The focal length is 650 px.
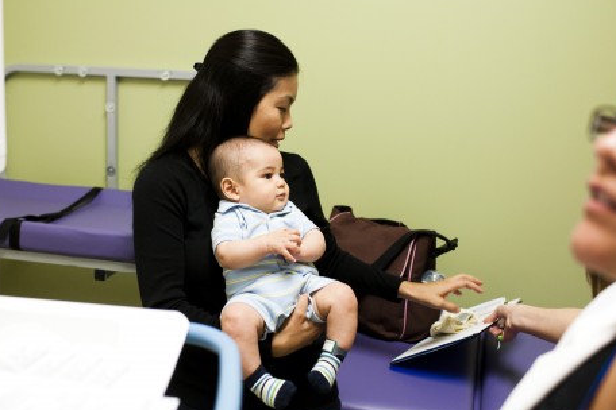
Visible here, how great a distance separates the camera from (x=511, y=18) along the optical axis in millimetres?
2188

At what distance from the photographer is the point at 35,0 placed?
2.42 metres

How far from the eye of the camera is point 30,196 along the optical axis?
2160 mm

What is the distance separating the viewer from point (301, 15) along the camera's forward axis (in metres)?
2.28

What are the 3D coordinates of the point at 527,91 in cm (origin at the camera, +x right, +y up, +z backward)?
(75, 39, -223)

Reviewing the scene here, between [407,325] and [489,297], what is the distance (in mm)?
623

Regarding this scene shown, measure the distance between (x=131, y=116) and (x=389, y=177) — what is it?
3.23ft

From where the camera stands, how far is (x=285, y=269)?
4.83ft

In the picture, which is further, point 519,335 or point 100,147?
point 100,147

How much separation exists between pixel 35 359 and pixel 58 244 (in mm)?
1037

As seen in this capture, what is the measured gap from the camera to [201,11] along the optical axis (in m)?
2.33

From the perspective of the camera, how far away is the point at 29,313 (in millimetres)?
839

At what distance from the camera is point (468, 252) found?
2.36 meters

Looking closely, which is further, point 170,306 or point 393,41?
point 393,41

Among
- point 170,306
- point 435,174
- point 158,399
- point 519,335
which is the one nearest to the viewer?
point 158,399

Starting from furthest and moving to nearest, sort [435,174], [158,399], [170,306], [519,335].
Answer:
1. [435,174]
2. [519,335]
3. [170,306]
4. [158,399]

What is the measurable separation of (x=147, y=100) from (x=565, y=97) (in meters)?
1.48

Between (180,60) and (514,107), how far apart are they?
120 cm

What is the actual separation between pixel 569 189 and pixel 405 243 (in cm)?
72

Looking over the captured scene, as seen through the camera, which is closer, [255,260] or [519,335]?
[255,260]

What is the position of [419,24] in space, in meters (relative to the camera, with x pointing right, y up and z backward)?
(0.38, 0.62, -2.23)

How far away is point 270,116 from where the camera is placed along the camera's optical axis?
151cm

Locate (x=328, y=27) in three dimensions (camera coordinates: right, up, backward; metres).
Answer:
(0.07, 0.62, -2.28)
